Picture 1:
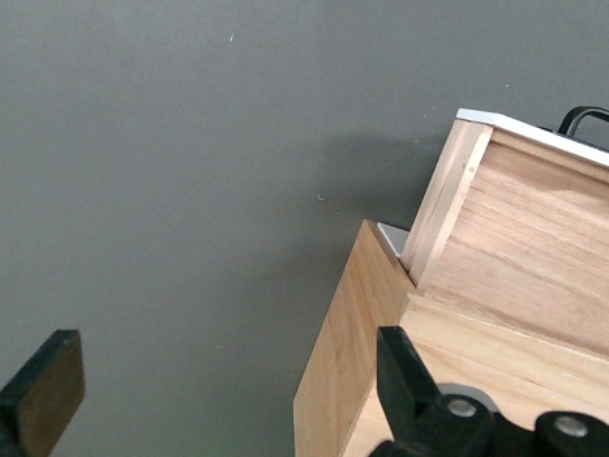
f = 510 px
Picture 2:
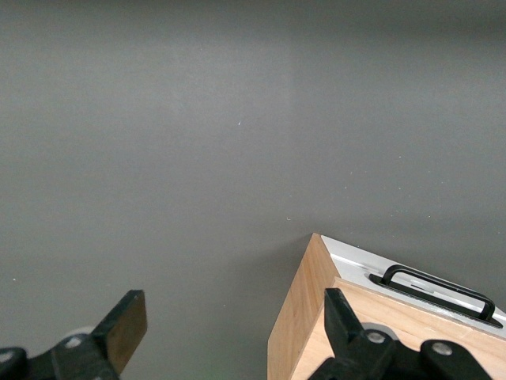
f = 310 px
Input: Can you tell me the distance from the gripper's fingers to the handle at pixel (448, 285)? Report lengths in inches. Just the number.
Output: 16
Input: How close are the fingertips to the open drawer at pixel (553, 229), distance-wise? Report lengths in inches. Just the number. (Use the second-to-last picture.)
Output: 16
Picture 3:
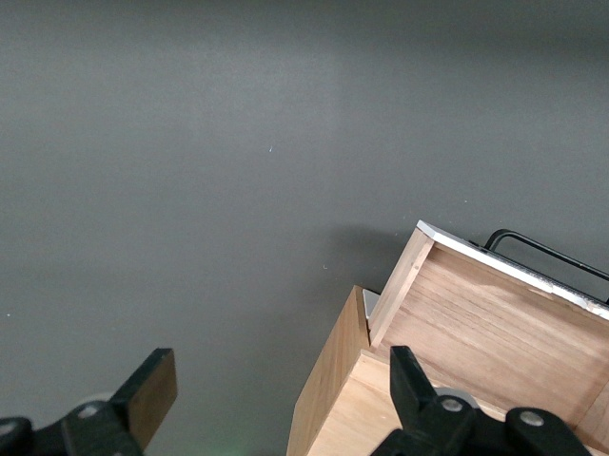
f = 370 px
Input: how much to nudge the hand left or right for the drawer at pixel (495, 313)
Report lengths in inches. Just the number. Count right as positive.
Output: 10
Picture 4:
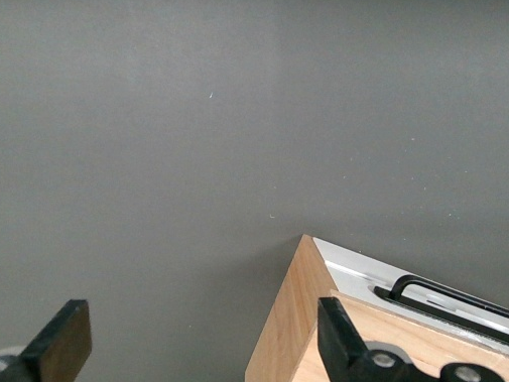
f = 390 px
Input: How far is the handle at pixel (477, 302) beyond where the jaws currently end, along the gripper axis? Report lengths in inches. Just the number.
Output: 11
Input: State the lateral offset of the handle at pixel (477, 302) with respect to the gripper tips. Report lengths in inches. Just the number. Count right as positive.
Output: 12
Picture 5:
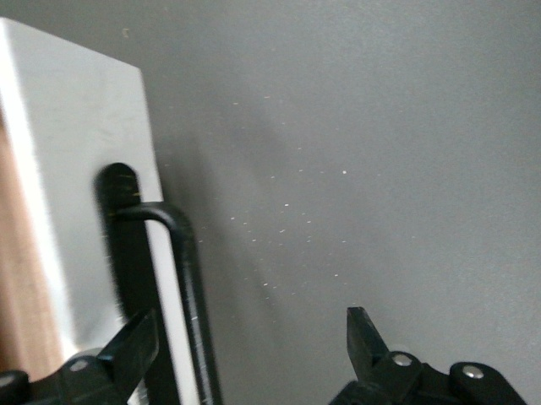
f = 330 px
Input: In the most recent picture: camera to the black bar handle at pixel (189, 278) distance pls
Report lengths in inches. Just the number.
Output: 6
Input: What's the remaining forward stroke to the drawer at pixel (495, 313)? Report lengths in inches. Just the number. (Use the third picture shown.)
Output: 12
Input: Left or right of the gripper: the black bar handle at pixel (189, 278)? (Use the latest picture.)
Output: left
